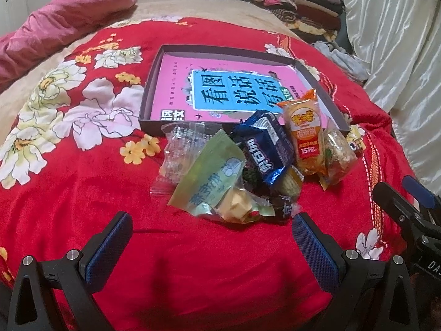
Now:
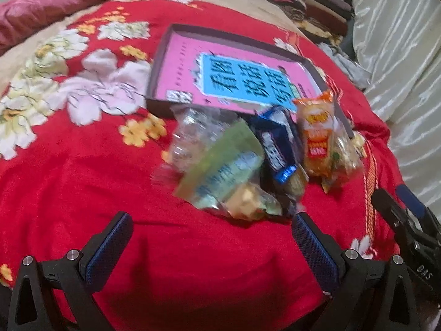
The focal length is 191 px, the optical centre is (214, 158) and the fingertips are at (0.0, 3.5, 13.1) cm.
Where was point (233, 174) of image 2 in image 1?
[222, 181]
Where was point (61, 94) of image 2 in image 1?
[66, 123]
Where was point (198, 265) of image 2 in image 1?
[197, 268]
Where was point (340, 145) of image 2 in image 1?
[331, 140]
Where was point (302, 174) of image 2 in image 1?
[295, 174]
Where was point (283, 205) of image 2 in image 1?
[276, 206]
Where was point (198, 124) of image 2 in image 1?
[185, 139]
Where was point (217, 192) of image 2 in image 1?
[209, 199]
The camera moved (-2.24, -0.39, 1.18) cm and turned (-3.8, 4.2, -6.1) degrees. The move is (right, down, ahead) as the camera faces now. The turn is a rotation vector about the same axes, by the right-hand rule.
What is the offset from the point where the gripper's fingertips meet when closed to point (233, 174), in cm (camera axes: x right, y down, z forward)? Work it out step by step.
In image 1: (222, 181)
Lens distortion: small
With the camera's turn undone = (222, 181) rotated by (3.8, -4.2, 6.1) degrees = (206, 168)
Shift in x = 206 - 233 = -27 px
Pixels from centre = 206 - 214 = -8 px
Depth = (focal length · move right - pixels from centre · move ahead) / shift = (191 · (-2.24) - (-8) · 1.18) / (-27) = (-427.84 - (-9.44)) / (-27) = -418.4 / (-27) = 15.5 cm
Right of the camera = (x - centre x) · depth / focal length = (233 - 214) · 15.5 / 191 = 1.5 cm
Down from the camera = (y - centre y) · depth / focal length = (174 - 158) · 15.5 / 191 = 1.3 cm
Offset = (right, down, depth) - fingertips = (1.5, 1.3, 15.5) - (0.0, 3.5, 13.1) = (1.5, -2.2, 2.4) cm
Between the fingers? no
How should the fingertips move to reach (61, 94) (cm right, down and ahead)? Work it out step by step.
In image 1: (66, 123)
Lens distortion: too large to triangulate
Depth by eye ≈ 16.3 cm
Right of the camera ≈ -18.2 cm
Down from the camera ≈ -7.7 cm
Offset = (right, down, depth) - fingertips = (-18.2, -7.7, 16.3) - (0.0, 3.5, 13.1) = (-18.2, -11.2, 3.2) cm
Between the fingers? no
